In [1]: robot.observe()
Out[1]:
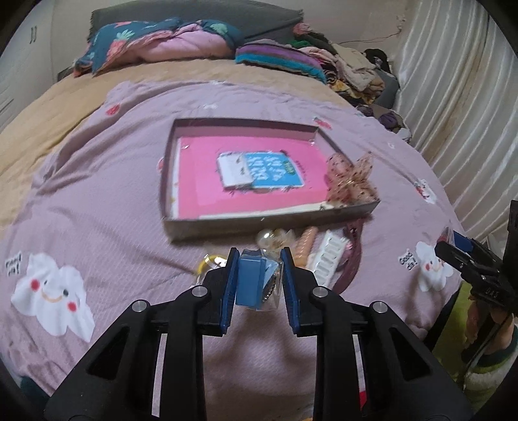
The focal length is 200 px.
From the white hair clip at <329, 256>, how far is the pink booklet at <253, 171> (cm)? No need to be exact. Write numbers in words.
Seventeen centimetres.
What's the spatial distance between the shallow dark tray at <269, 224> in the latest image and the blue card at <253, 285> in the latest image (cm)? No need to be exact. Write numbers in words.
Twelve centimetres.
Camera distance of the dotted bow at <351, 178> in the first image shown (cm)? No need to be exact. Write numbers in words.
Thirty centimetres.
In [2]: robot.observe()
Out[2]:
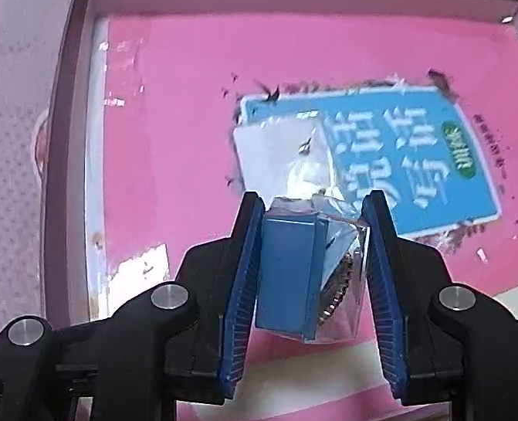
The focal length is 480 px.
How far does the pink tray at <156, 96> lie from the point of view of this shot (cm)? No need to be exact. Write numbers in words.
Twenty-two centimetres.
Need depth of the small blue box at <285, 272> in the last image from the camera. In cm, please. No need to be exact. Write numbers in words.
Eleven centimetres.
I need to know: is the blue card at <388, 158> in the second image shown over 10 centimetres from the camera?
Yes.
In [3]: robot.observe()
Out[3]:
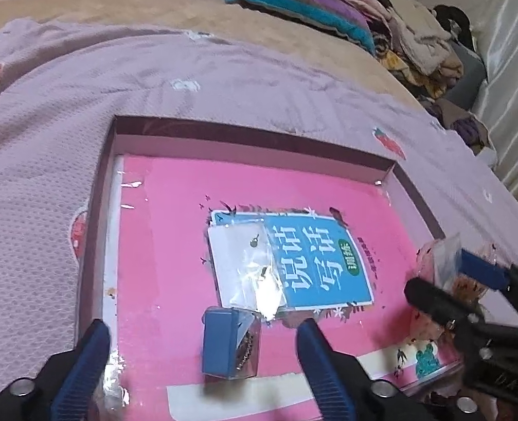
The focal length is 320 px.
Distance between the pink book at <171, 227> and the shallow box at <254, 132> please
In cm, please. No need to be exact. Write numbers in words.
Twelve centimetres.
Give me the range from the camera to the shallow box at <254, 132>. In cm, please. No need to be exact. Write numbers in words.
Twenty-eight centimetres.
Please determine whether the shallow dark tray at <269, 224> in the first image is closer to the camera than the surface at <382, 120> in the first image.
Yes.
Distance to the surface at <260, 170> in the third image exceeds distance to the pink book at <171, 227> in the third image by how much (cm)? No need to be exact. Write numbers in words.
Eight centimetres.
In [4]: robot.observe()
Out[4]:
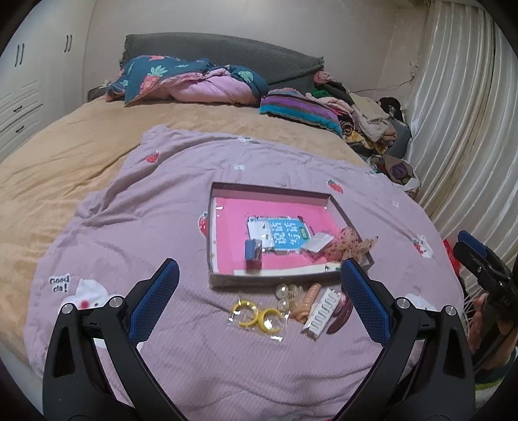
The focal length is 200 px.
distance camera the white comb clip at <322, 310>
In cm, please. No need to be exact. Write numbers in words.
Twenty-five centimetres.
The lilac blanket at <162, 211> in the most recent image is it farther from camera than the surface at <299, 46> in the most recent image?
No.
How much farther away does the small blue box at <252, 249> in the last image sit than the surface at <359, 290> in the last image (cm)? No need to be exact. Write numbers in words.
Twenty centimetres.
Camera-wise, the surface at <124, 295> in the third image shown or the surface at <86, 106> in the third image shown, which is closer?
The surface at <124, 295> in the third image shown.
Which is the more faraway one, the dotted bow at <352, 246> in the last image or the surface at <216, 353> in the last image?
The dotted bow at <352, 246> in the last image.
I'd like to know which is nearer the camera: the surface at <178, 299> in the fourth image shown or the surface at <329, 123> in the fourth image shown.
The surface at <178, 299> in the fourth image shown.
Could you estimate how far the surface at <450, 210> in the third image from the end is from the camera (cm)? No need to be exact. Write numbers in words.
Twenty-two centimetres.
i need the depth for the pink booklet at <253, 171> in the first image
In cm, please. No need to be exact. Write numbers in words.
Thirty centimetres.
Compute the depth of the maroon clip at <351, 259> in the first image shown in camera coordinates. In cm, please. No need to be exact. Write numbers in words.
Twenty-one centimetres.
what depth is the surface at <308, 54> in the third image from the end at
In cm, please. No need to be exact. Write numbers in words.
Twenty-five centimetres.
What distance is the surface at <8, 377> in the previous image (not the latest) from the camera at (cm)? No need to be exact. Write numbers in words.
Eleven centimetres.
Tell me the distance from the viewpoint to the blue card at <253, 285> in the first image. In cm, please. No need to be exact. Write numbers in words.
Ten centimetres.
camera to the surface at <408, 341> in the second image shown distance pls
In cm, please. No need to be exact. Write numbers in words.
Seven centimetres.
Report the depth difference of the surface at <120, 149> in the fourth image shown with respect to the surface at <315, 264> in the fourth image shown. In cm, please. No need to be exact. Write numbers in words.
Eighteen centimetres.
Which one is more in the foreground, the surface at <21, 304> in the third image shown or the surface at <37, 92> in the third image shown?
The surface at <21, 304> in the third image shown.
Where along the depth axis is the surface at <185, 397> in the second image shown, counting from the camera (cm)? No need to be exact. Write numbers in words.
Seven centimetres.
